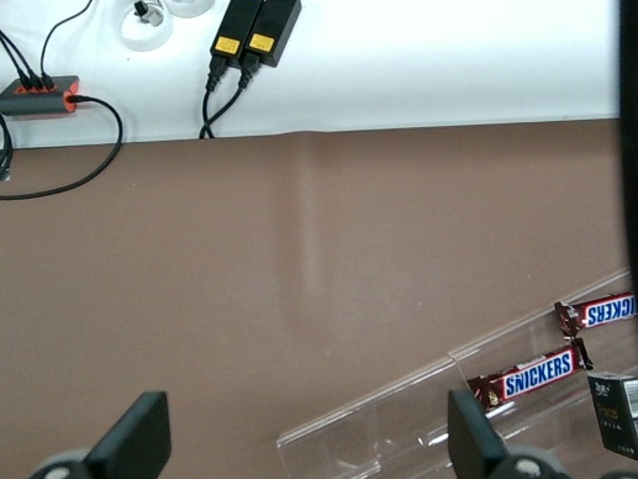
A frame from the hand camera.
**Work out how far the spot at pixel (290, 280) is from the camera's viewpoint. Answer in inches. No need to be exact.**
24 inches

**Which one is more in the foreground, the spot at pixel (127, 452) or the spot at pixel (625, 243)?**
the spot at pixel (127, 452)

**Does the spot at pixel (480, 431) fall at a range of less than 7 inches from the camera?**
yes

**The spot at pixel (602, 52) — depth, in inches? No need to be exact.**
25 inches

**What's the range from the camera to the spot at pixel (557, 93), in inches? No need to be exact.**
25 inches

